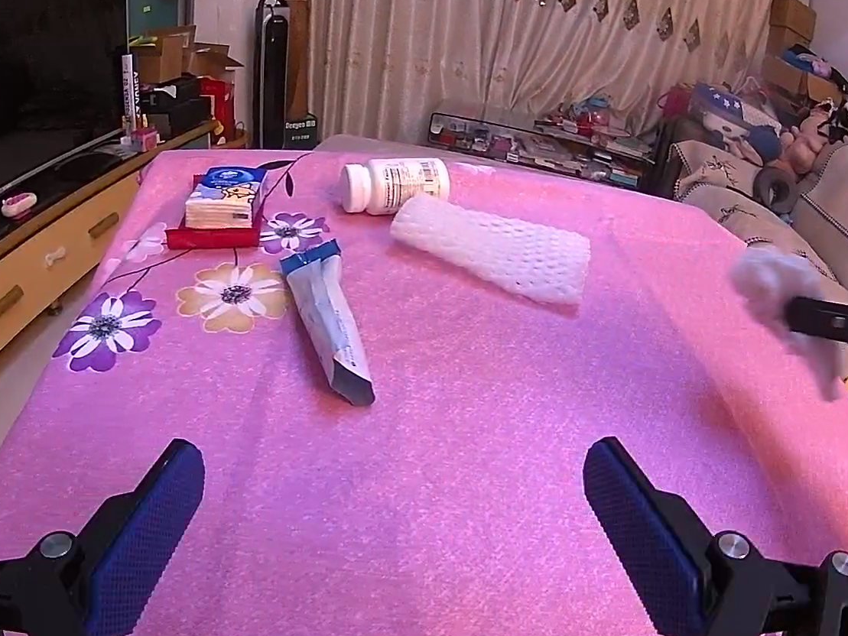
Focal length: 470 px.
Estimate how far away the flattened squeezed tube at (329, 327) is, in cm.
24.4
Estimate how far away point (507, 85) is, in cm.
253.6
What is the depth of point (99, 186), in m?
1.314
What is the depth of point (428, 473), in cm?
19.4
